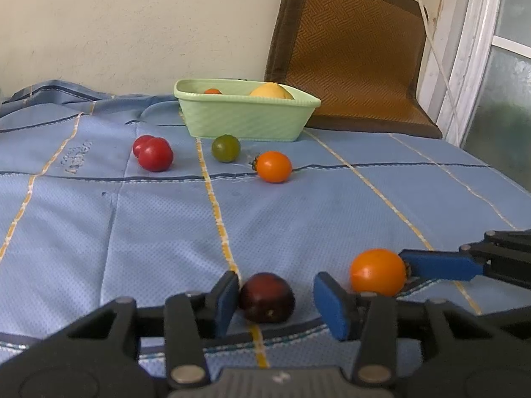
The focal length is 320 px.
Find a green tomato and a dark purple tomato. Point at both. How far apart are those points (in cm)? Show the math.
Green tomato: at (225, 148), depth ≈ 28.2 cm
Dark purple tomato: at (266, 298), depth ≈ 14.0 cm
Offset in the image plane ≈ 10.5 cm
Depth offset = 28.2 - 14.0 = 14.2 cm
Total distance = √(offset in the image plane² + depth offset²) = √(10.5² + 14.2²) = 17.7 cm
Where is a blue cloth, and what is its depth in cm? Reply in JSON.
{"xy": [61, 238], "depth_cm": 16.5}
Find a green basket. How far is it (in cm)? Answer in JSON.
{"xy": [245, 119], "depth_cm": 33.1}
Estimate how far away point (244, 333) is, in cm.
14.0
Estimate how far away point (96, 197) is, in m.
0.208
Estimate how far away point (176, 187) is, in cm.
23.9
